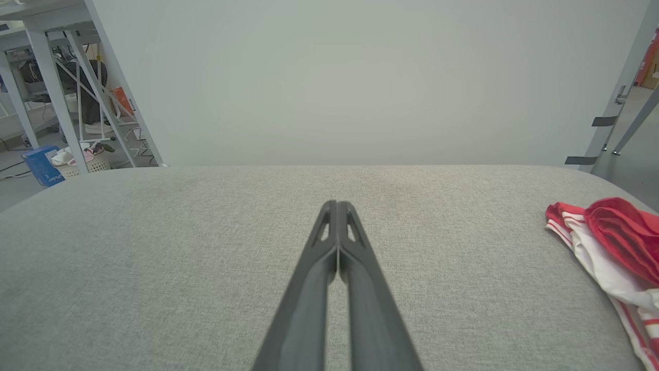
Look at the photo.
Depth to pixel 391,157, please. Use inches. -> 25.6 in
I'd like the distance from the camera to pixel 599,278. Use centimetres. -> 21.0 cm
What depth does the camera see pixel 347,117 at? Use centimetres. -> 62.0 cm
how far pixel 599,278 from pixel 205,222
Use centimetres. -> 41.8 cm
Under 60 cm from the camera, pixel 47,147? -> no
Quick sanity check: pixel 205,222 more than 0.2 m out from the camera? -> yes
